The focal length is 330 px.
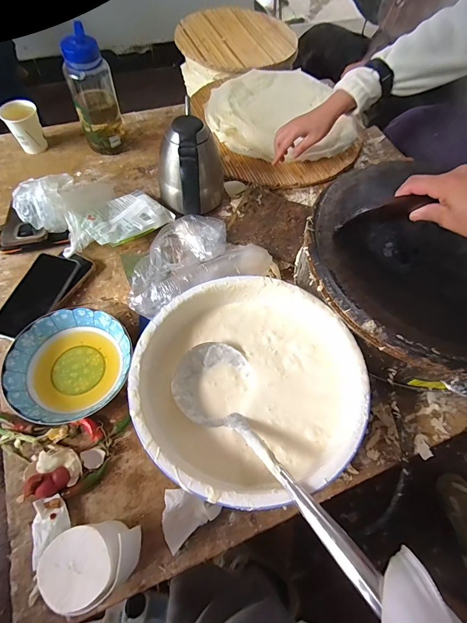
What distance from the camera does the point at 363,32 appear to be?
3.661 feet

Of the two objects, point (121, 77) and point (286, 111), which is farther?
point (121, 77)

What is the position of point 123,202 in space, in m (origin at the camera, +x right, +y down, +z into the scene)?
(-0.214, -0.211, 0.635)

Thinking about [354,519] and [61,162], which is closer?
[61,162]

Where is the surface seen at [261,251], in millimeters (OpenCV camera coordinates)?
(51, -109, 594)

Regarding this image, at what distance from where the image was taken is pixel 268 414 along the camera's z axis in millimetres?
432

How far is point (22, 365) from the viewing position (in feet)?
1.55

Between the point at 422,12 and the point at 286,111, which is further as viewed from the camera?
the point at 422,12

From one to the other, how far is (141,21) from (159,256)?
1780mm

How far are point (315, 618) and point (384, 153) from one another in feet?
3.37

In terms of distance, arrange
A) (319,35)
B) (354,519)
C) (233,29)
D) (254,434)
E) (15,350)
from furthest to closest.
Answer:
(319,35), (233,29), (354,519), (15,350), (254,434)

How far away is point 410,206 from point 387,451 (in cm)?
34.1

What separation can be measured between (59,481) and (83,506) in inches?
1.73

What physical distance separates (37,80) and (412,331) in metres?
2.04

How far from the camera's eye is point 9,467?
1.428ft

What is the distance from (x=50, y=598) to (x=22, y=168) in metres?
0.77

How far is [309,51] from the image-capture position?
4.140ft

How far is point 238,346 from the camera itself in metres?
0.48

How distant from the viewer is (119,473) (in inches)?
17.26

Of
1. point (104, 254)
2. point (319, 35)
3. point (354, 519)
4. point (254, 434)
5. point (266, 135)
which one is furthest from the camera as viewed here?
point (319, 35)

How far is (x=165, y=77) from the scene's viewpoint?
6.028 feet

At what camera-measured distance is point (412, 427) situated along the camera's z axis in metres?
0.49

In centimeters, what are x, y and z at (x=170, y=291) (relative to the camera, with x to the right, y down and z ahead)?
(-9.7, -3.1, 50.0)
